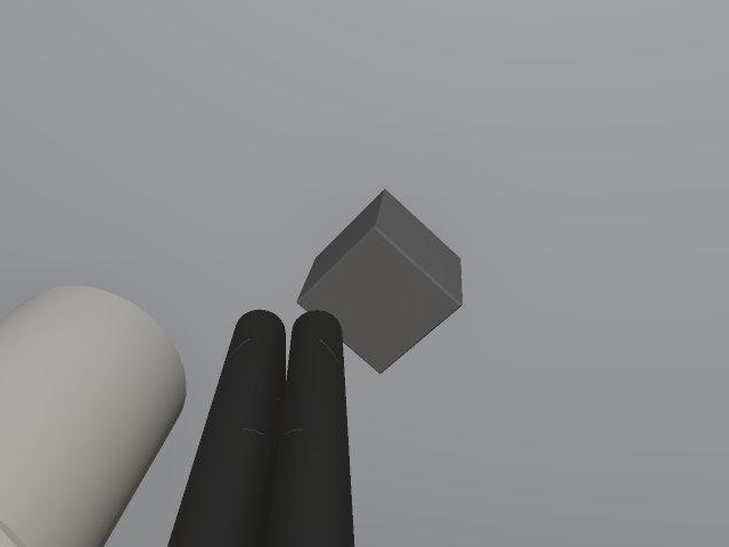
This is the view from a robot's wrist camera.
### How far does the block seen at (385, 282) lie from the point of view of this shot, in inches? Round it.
9 inches from the camera.

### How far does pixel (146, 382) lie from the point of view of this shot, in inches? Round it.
10 inches from the camera.

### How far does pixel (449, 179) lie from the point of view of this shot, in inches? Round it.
10 inches from the camera.

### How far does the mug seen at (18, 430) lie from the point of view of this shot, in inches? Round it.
8 inches from the camera.

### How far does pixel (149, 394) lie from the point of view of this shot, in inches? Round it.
10 inches from the camera.

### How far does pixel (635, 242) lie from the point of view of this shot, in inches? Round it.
10 inches from the camera.

